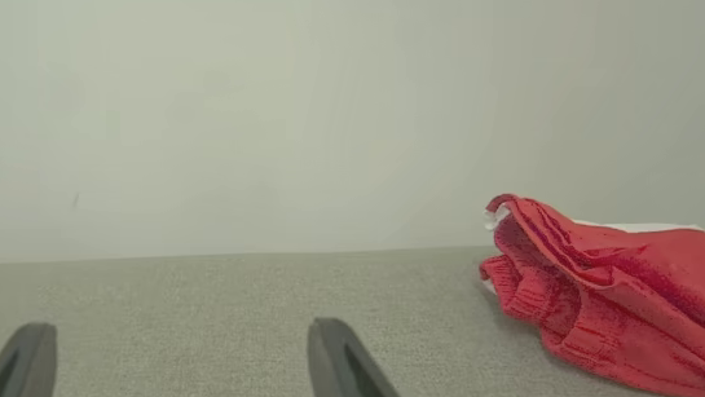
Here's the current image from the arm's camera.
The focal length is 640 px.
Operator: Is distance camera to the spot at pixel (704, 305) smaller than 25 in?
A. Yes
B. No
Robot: A.
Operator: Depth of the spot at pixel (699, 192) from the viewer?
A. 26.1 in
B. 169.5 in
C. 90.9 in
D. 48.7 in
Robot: A.
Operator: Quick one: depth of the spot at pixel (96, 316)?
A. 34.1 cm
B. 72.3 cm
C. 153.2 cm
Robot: A.
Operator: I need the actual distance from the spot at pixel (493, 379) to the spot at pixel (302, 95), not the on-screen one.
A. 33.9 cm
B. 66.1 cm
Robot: A.
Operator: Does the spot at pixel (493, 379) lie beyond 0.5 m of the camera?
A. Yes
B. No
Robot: B.
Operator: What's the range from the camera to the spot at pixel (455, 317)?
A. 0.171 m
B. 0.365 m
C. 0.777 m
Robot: B.
